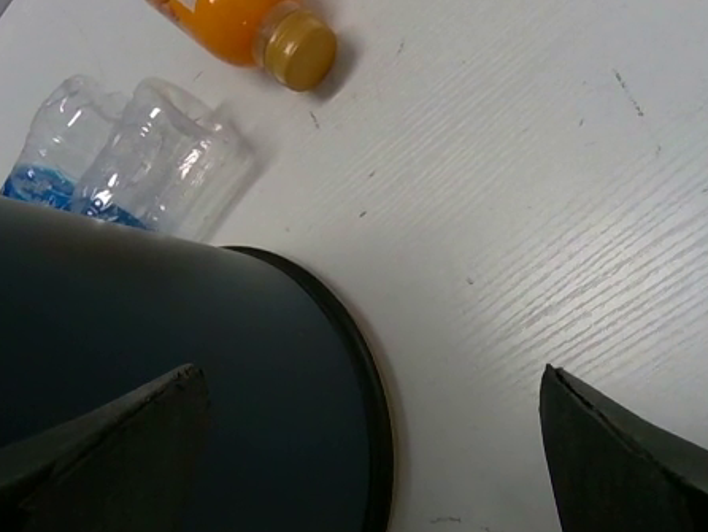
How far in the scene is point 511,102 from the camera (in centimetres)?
30.0

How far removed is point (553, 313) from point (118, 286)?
17.7 cm

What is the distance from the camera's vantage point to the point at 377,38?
352 mm

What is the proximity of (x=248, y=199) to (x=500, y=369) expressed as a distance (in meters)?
0.19

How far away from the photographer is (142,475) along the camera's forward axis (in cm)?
10.8

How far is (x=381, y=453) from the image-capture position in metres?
0.28

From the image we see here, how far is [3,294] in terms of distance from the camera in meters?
0.18

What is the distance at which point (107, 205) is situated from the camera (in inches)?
16.41

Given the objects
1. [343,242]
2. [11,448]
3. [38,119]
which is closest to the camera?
[11,448]

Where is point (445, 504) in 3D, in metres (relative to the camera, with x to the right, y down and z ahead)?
(0.043, 0.112, 0.283)

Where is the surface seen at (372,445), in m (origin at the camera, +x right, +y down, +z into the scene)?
(0.009, 0.083, 0.284)

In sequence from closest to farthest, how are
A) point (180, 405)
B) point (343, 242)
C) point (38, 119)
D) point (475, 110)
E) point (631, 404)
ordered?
point (180, 405)
point (631, 404)
point (475, 110)
point (343, 242)
point (38, 119)

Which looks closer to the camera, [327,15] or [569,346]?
[569,346]

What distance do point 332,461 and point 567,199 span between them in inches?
6.12

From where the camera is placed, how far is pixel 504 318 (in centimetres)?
28.3

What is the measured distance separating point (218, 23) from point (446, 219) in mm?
163

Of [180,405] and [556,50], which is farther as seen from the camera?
[556,50]

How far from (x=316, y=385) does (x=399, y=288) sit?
0.244ft

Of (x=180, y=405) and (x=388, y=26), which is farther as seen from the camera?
(x=388, y=26)

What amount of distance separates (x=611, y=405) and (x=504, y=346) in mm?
167

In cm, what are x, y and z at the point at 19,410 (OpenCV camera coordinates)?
(-8.5, 3.7, 16.2)

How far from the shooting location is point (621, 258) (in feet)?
0.85

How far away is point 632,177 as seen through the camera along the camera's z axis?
26.2cm
